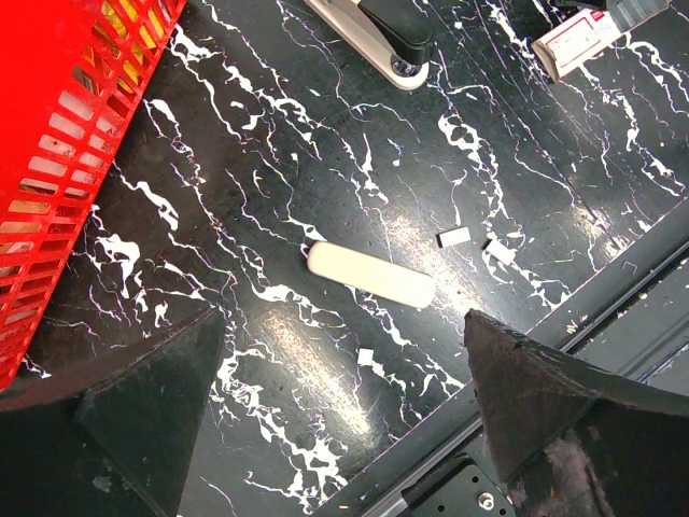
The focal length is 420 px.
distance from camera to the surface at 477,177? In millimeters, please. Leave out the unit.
379

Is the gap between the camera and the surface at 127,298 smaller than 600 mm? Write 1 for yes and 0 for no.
1

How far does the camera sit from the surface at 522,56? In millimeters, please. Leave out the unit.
378

